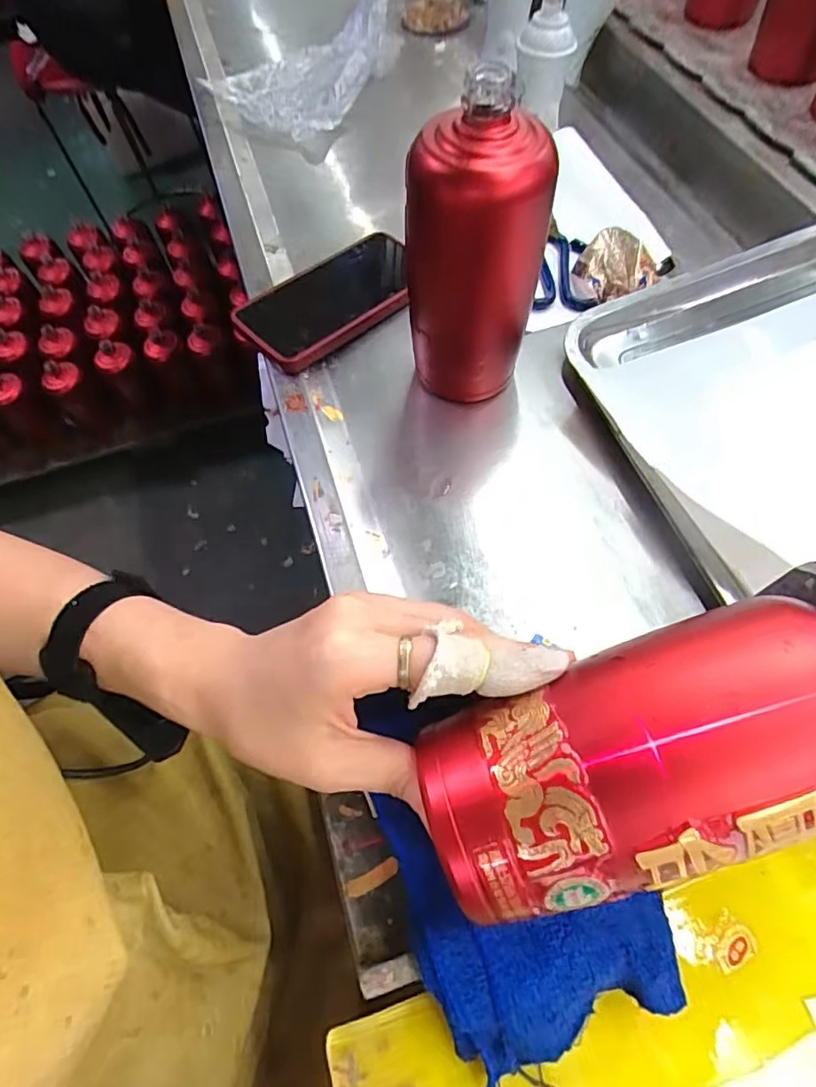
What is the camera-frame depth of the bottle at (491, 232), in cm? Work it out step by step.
Edges: (481, 63), (481, 401)
Physical size parallel to the image plane: about 21.6 cm
Size in the image = 401 - 63 = 338 px
Focal length: about 560 px
Distance from the camera = focal length * physical size / size in the image = 560 * 21.6 / 338 = 35.8 cm
